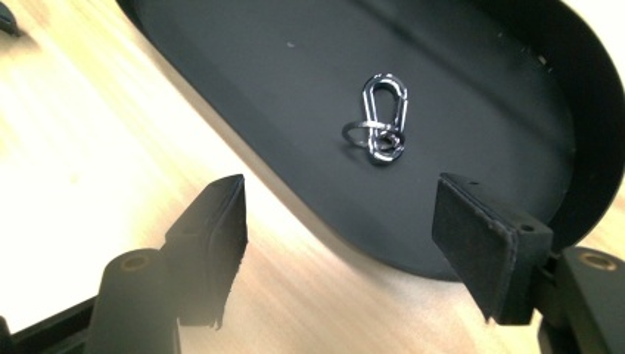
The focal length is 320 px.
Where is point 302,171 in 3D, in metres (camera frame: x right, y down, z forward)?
(-0.005, -0.003, 0.168)

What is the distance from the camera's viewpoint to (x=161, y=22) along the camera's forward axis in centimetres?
19.3

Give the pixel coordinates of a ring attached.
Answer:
[379, 121]

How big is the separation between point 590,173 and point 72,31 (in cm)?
29.5

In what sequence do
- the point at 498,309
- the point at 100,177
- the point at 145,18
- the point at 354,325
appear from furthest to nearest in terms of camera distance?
the point at 145,18
the point at 100,177
the point at 354,325
the point at 498,309

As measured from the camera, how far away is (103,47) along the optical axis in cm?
19.2

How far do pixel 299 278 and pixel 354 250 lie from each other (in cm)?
3.0

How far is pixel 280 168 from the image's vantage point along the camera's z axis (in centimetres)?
16.9

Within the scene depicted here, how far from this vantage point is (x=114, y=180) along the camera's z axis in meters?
0.17

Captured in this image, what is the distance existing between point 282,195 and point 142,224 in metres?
0.07

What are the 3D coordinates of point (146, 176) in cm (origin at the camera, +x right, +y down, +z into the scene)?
(-8.9, 0.0, 17.2)

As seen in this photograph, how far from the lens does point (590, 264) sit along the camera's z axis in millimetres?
61

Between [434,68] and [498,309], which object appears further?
[434,68]

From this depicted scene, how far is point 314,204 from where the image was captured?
162 mm

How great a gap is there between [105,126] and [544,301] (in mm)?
208

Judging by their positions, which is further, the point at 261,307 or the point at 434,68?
the point at 434,68

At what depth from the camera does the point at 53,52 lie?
7.59 inches

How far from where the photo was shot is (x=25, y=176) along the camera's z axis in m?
0.17
